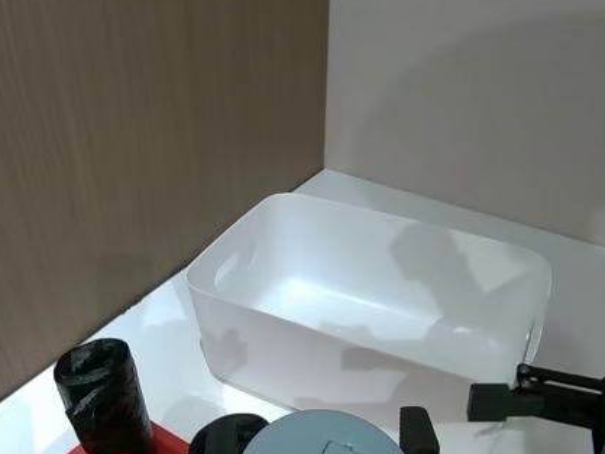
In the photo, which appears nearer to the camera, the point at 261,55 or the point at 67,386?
the point at 67,386

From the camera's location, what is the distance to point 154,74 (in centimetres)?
57.2

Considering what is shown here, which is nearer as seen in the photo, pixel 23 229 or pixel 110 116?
pixel 23 229

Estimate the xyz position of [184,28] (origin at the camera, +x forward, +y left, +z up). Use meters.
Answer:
(0.589, 0.121, 0.203)

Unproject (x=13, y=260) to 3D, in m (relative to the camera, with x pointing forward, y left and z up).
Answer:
(0.496, 0.254, -0.030)

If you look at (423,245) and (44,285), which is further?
(423,245)

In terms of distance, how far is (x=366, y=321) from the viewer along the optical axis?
632 mm

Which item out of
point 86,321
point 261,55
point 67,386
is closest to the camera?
point 67,386

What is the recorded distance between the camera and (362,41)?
812mm

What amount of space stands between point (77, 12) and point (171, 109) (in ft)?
0.48

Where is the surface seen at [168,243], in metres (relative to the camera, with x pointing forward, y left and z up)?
(0.667, 0.157, -0.020)

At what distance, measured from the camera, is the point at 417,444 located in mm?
166

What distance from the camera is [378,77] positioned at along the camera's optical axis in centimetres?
82.4

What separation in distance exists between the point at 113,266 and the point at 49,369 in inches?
4.75

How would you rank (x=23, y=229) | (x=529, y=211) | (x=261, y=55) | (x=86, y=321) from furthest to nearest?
1. (x=529, y=211)
2. (x=261, y=55)
3. (x=86, y=321)
4. (x=23, y=229)

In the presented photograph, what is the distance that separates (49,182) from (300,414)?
412 millimetres

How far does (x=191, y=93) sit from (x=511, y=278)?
0.39 metres

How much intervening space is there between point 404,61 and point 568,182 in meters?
0.27

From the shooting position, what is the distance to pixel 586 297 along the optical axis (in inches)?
26.39

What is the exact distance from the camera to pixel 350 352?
0.43 meters

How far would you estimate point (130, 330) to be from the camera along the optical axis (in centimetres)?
61.8

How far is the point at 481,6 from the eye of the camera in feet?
2.33

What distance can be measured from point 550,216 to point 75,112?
609mm
